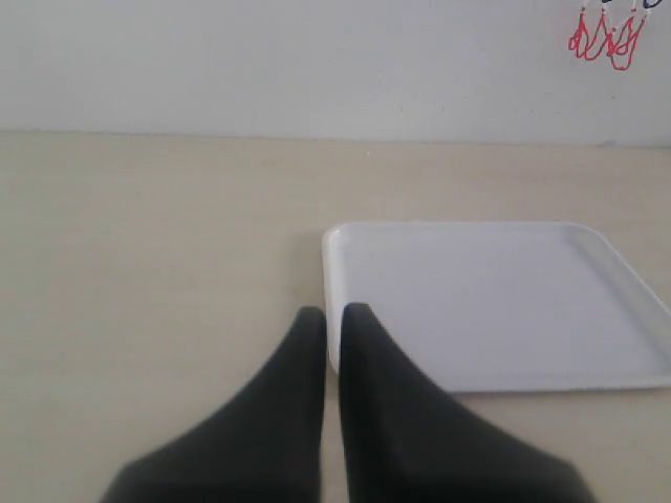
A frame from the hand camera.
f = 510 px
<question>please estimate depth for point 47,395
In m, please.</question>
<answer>0.325m</answer>
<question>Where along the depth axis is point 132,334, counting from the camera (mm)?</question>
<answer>372mm</answer>
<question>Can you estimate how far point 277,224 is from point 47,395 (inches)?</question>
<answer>9.4in</answer>
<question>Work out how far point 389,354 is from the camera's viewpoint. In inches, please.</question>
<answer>3.6in</answer>
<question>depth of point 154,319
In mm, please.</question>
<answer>386mm</answer>
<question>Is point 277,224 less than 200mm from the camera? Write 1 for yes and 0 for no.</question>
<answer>0</answer>
